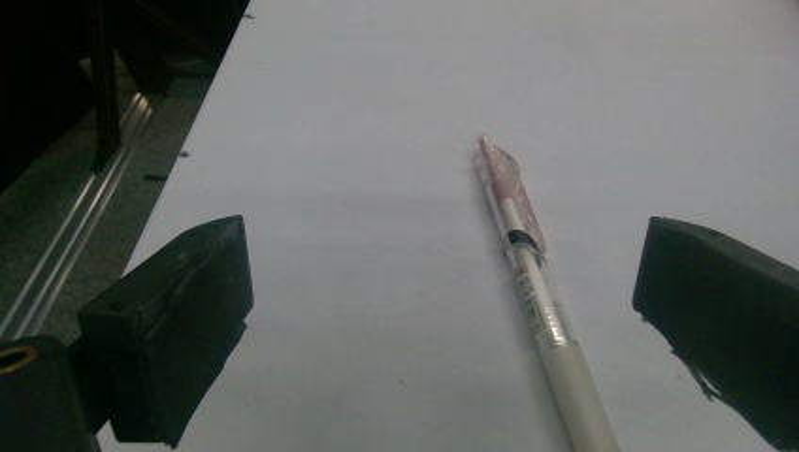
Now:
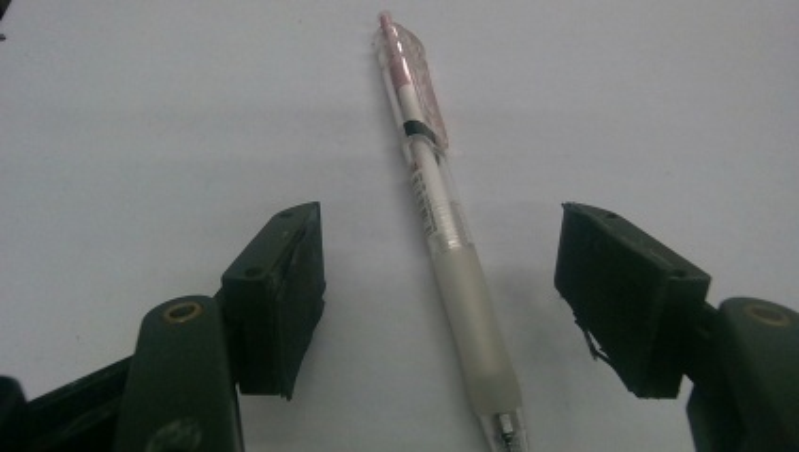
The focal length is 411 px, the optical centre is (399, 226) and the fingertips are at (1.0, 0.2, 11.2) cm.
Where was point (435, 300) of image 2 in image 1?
[544, 390]
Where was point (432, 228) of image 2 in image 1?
[540, 326]
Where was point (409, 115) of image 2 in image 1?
[512, 225]
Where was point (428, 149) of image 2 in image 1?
[531, 255]
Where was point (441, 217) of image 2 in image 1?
[548, 316]
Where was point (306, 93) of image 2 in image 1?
[418, 201]
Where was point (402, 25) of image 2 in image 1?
[499, 146]
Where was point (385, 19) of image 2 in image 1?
[485, 142]
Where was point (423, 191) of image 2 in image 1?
[530, 292]
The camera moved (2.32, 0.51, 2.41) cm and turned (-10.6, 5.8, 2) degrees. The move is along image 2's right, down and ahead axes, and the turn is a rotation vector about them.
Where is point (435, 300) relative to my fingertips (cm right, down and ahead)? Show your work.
Same point in image 1: (544, 390)
Lens distortion: small
With the camera's turn undone = (544, 390) rotated by (10.6, -5.8, -2) degrees = (496, 300)
Disparity in x = 496 - 435 = 61 px
Pixels from centre = 496 - 399 = 97 px
Depth = (focal length * move right - pixels from centre * move ahead) / disparity = (411 * 2.32 - 97 * 2.41) / 61 = (953.52 - 233.77) / 61 = 719.75 / 61 = 11.8 cm
Right of the camera = (x - centre x) * depth / focal length = (435 - 399) * 11.8 / 411 = 1.0 cm
Down from the camera = (y - centre y) * depth / focal length = (300 - 226) * 11.8 / 411 = 2.1 cm
Offset = (right, down, depth) - fingertips = (1.0, 2.1, 11.8) - (1.0, 0.2, 11.2) = (0.0, 1.9, 0.6) cm
Between the fingers? no
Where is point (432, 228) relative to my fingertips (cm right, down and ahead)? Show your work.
Same point in image 1: (540, 326)
Lens distortion: small
With the camera's turn undone = (540, 326) rotated by (10.6, -5.8, -2) degrees = (494, 242)
Disparity in x = 494 - 432 = 62 px
Pixels from centre = 494 - 399 = 95 px
Depth = (focal length * move right - pixels from centre * move ahead) / disparity = (411 * 2.32 - 95 * 2.41) / 62 = (953.52 - 228.95) / 62 = 724.57 / 62 = 11.7 cm
Right of the camera = (x - centre x) * depth / focal length = (432 - 399) * 11.7 / 411 = 0.9 cm
Down from the camera = (y - centre y) * depth / focal length = (228 - 226) * 11.7 / 411 = 0.1 cm
Offset = (right, down, depth) - fingertips = (0.9, 0.1, 11.7) - (1.0, 0.2, 11.2) = (-0.1, -0.1, 0.5) cm
Between the fingers? maybe
